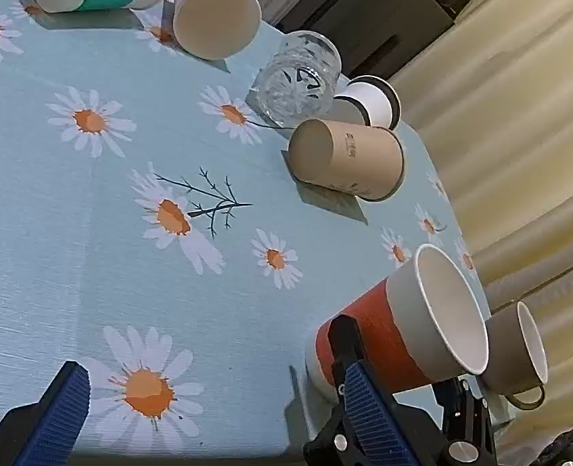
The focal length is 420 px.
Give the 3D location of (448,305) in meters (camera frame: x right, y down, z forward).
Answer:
(0.095, 0.040, 0.227)

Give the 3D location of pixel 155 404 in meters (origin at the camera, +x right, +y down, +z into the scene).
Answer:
(-0.054, 0.073, 0.161)

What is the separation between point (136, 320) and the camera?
0.176m

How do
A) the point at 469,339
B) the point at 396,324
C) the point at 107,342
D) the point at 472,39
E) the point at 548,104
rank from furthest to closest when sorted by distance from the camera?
the point at 472,39
the point at 548,104
the point at 469,339
the point at 396,324
the point at 107,342

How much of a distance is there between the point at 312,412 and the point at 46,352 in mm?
148

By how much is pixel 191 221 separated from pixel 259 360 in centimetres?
8.6

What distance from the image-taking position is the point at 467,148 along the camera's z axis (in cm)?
116.9

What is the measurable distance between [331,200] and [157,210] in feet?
0.591

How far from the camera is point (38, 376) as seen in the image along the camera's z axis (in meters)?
0.131

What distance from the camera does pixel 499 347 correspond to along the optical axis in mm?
394

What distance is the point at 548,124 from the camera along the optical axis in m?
0.971

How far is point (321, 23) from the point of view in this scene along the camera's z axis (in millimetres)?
1204

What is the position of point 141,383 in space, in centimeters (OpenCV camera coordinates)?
(-6.1, 6.4, 16.2)

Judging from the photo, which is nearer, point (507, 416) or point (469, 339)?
point (469, 339)

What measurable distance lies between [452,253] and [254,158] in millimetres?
339

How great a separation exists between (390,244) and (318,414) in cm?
21.4

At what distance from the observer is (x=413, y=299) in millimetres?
187

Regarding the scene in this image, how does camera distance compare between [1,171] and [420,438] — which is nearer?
[420,438]

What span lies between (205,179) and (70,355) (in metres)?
0.145

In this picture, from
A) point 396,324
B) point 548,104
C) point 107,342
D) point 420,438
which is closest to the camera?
point 420,438

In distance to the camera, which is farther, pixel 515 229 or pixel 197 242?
pixel 515 229

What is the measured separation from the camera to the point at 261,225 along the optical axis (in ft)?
0.901

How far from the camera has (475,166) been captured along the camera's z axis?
114.0 centimetres
